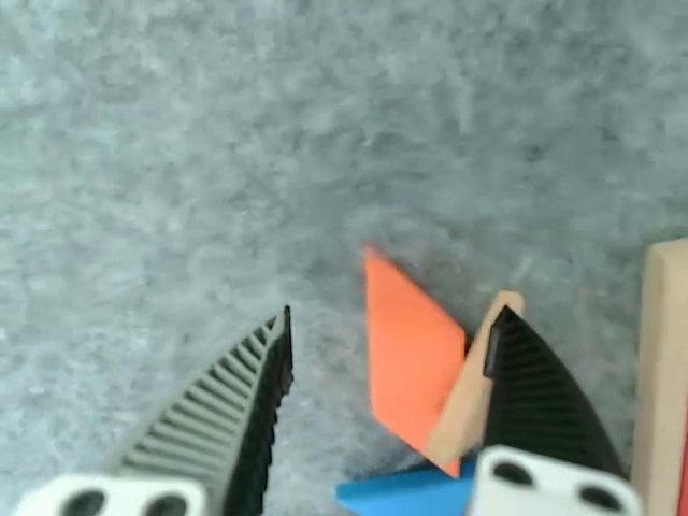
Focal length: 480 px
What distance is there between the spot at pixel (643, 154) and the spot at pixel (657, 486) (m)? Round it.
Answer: 0.10
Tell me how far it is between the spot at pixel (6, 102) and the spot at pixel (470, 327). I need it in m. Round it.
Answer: 0.13
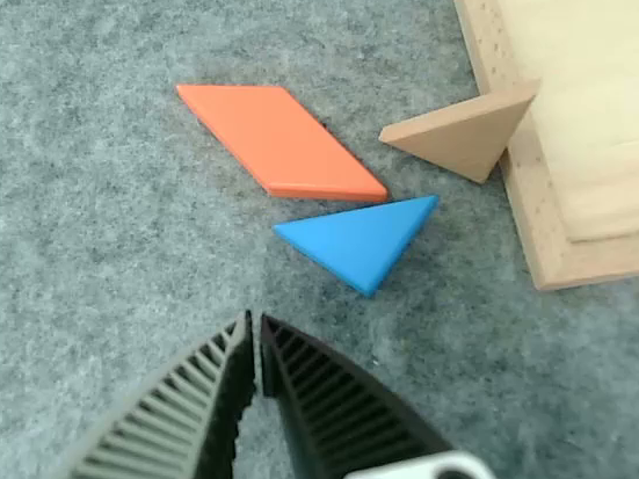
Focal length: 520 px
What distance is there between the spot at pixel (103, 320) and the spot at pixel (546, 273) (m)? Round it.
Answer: 0.13
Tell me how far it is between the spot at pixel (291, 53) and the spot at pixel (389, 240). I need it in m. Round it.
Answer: 0.07
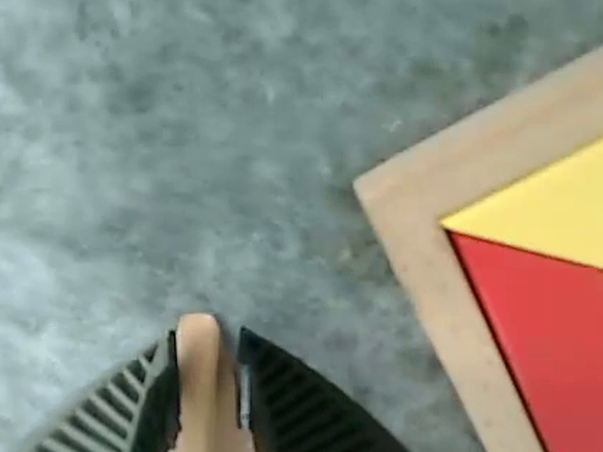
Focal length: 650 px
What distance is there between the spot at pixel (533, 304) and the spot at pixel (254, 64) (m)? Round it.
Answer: 0.06
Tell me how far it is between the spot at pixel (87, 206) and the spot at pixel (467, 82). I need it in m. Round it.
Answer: 0.07
